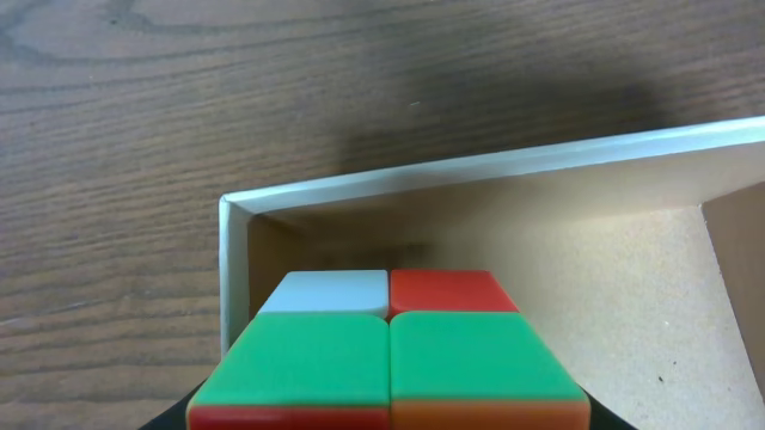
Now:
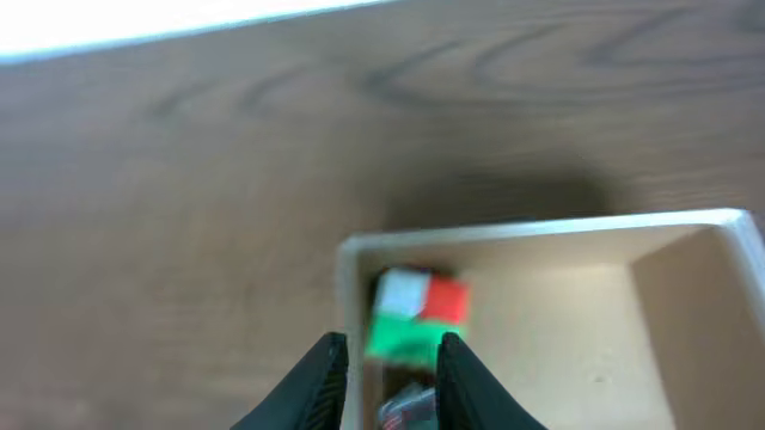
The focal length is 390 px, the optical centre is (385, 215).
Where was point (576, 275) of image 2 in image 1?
[617, 220]
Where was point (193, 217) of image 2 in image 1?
[52, 189]
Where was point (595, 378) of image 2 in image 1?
[655, 375]
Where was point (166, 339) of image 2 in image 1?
[24, 369]
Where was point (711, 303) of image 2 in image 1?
out of view
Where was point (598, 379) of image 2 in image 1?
[659, 377]
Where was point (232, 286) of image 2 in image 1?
[112, 282]
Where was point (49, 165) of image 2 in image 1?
out of view
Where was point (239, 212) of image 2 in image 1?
[116, 174]
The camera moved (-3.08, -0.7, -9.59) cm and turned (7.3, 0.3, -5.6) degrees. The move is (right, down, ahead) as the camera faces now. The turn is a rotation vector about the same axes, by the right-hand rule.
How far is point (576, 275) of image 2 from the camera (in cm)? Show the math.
Same point in image 1: (617, 220)
Lens distortion: small
Corrected for the turn = (617, 220) rotated by (-7.3, -0.3, 5.6) degrees = (613, 293)
Parallax in x = 613 - 576 = 37 px
Pixels from centre = 613 - 385 = 228 px
Depth = (focal length · move right - pixels from centre · move ahead) / parallax = (390 · (-3.08) - 228 · (-9.59)) / 37 = (-1201.2 - (-2186.52)) / 37 = 985.32 / 37 = 26.6 cm
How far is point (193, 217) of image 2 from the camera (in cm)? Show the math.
Same point in image 1: (52, 189)
Lens distortion: small
Corrected for the turn = (52, 189) rotated by (-7.3, -0.3, 5.6) degrees = (52, 206)
Parallax in x = 52 - 193 = -141 px
Pixels from centre = 52 - 385 = -333 px
Depth = (focal length · move right - pixels from centre · move ahead) / parallax = (390 · (-3.08) - (-333) · (-9.59)) / (-141) = (-1201.2 - 3193.47) / (-141) = -4394.67 / (-141) = 31.2 cm
